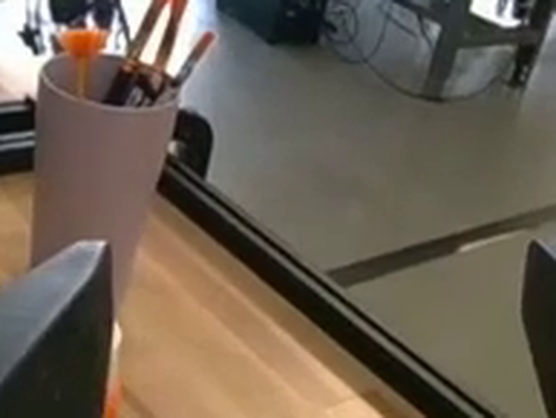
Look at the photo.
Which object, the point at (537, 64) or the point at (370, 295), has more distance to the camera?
point at (537, 64)
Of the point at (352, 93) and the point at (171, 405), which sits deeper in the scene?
point at (352, 93)
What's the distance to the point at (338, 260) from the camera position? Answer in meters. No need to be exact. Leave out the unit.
2.3
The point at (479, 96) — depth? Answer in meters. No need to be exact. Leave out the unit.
3.6
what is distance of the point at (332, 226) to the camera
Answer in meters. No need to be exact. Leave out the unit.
2.4
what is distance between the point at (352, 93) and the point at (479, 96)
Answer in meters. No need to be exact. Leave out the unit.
0.6
